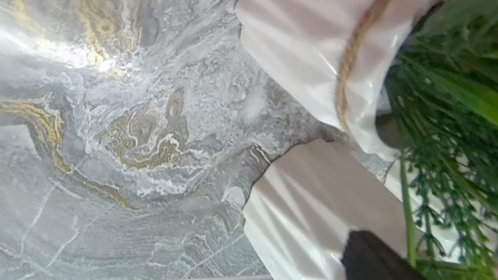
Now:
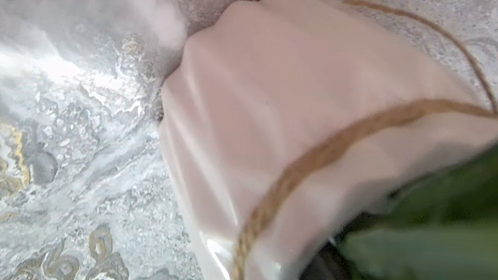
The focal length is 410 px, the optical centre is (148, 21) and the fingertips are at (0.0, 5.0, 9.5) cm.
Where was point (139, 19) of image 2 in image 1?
out of view
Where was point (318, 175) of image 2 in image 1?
out of view
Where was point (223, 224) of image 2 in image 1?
[337, 29]
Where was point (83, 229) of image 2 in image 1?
[164, 91]
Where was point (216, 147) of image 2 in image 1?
out of view
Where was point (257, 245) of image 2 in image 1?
[370, 30]
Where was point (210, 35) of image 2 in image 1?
out of view
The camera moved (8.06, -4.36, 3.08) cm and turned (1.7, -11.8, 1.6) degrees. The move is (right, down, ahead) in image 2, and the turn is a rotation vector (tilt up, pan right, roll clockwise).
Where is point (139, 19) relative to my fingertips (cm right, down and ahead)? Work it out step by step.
Same point in image 1: out of view, so can't triangulate
Estimated depth ≈ 14.4 cm
Right of the camera = (x - centre x) * depth / focal length = (139 - 148) * 14.4 / 410 = -0.3 cm
Down from the camera = (y - centre y) * depth / focal length = (19 - 21) * 14.4 / 410 = -0.1 cm
Offset = (right, down, depth) - fingertips = (-0.3, -0.1, 14.4) - (0.0, 5.0, 9.5) = (-0.3, -5.1, 4.9) cm
Is that point where the fingertips would close? no
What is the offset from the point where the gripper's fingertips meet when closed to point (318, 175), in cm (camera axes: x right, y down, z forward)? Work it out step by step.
Same point in image 1: out of view, so can't triangulate
Estimated depth ≈ 8.7 cm
Right of the camera ≈ 3.6 cm
Down from the camera ≈ 3.1 cm
Offset = (right, down, depth) - fingertips = (3.6, 3.1, 8.7) - (0.0, 5.0, 9.5) = (3.6, -1.9, -0.8) cm
Is that point where the fingertips would close? no
